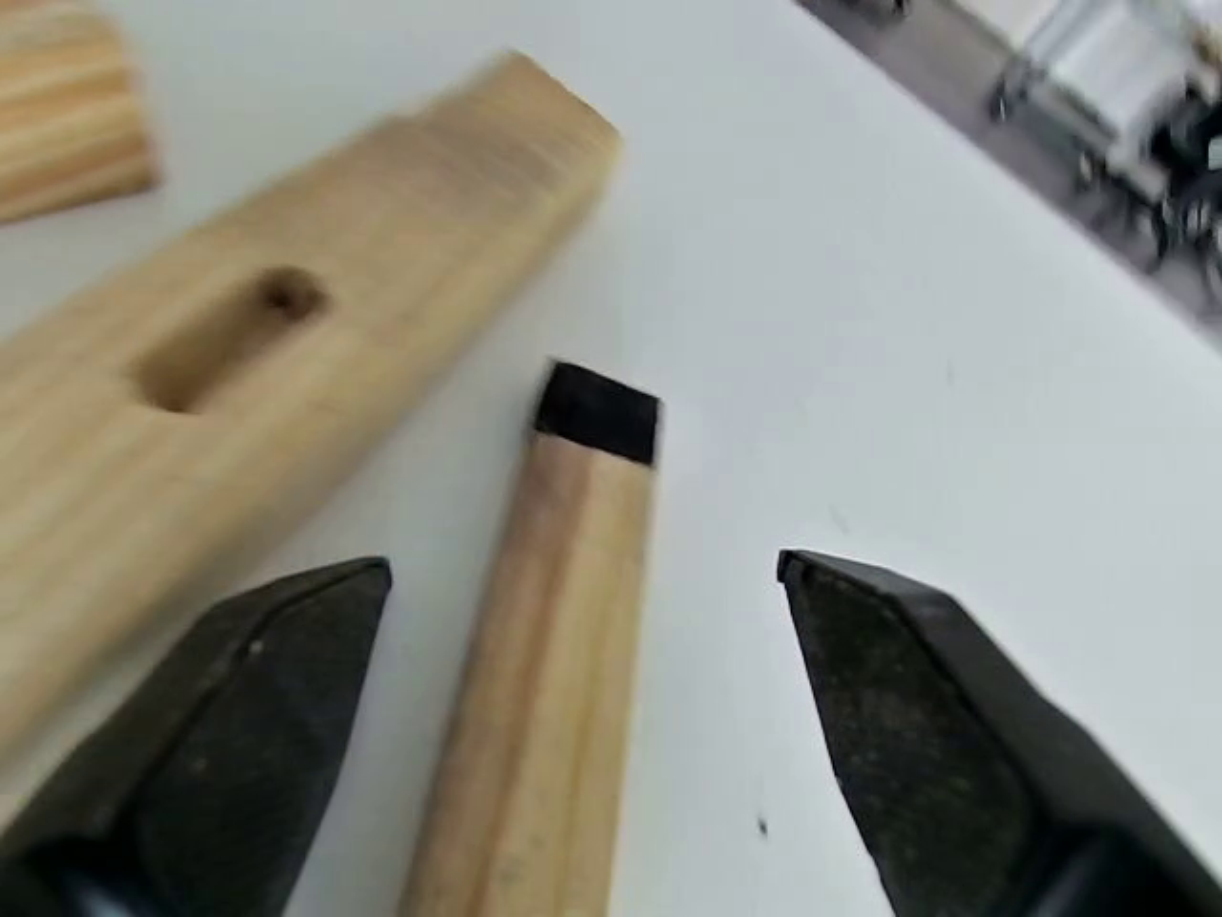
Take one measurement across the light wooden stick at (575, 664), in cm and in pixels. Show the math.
Real size ≈ 2.6 cm
Edge pixels: (476, 638), (633, 680)
Apparent size = √((633 − 476)² + (680 − 638)²) = 163 px
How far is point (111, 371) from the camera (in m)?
0.08
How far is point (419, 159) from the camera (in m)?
0.12
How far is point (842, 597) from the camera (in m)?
0.08
